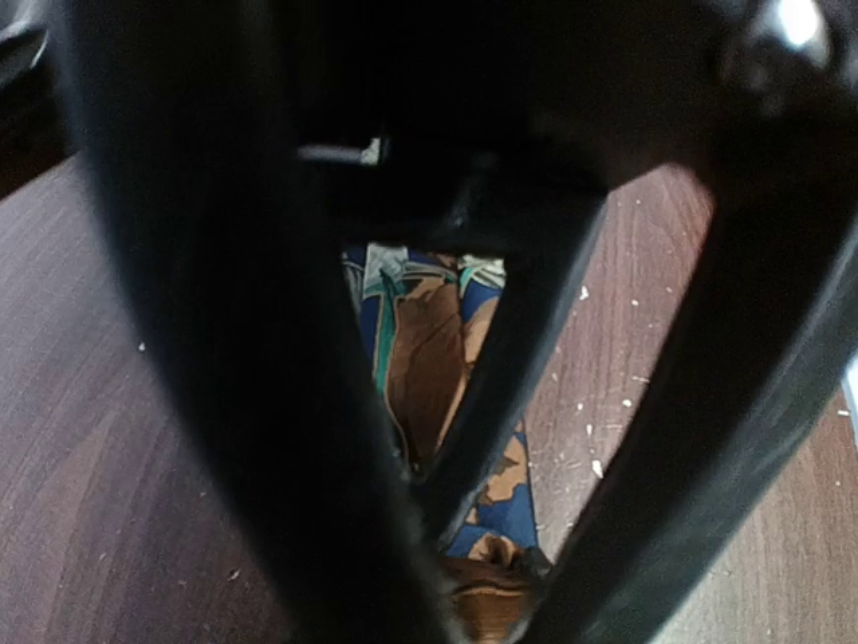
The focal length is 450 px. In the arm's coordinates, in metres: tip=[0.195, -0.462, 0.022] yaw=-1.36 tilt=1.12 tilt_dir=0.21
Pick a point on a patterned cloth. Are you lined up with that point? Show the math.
Patterned cloth: pixel (424, 307)
Where the gripper would land if lowered straight down: (444, 577)
Gap right in the image ≈ -0.008 m
Gap up in the image ≈ 0.078 m
Image right, in the arm's axes = (cos(yaw), sin(yaw)) = (cos(-1.36), sin(-1.36)) = (0.209, -0.978)
Image up, in the arm's axes = (-sin(yaw), cos(yaw)) = (0.978, 0.209)
Move = gap right × image right + gap up × image up = -0.008 × (0.209, -0.978) + 0.078 × (0.978, 0.209) = (0.075, 0.024) m
New position = tip + move = (0.195, -0.462) + (0.075, 0.024) = (0.270, -0.438) m
Length of the move = √(0.075² + 0.024²) = 0.079 m
Lined up (within 0.02 m)? 0.079 ≥ 0.02, so no
